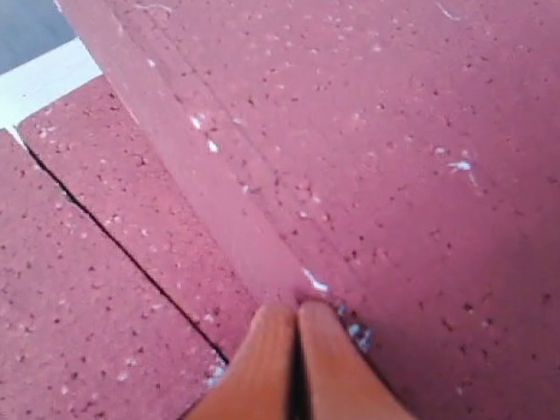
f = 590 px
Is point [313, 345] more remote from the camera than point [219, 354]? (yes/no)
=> no
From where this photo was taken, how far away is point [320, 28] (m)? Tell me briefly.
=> 0.156 meters.
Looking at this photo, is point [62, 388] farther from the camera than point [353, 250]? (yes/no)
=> yes
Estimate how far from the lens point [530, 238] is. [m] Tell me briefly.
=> Maybe 0.125 meters.
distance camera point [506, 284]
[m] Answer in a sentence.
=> The camera is 0.119 meters from point [506, 284].
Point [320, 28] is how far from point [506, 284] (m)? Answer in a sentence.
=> It comes to 0.081 meters.
